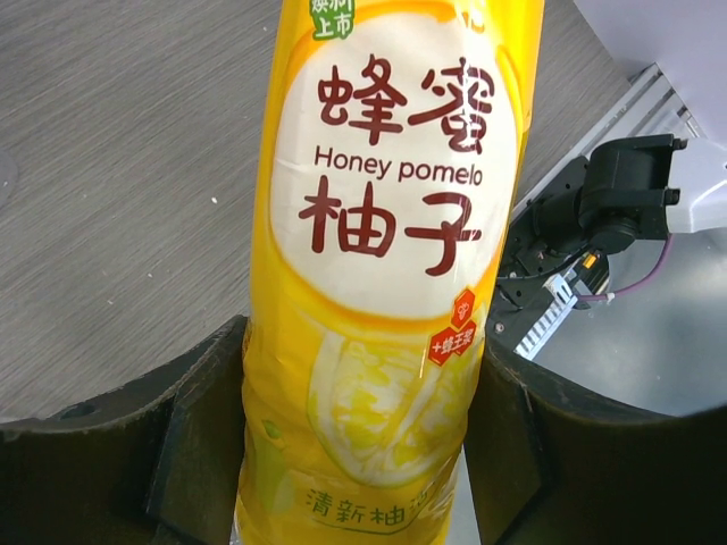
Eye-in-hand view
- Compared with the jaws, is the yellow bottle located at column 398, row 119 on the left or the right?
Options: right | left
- right
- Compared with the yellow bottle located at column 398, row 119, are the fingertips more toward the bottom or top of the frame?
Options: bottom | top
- bottom
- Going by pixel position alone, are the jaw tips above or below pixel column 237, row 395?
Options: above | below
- above
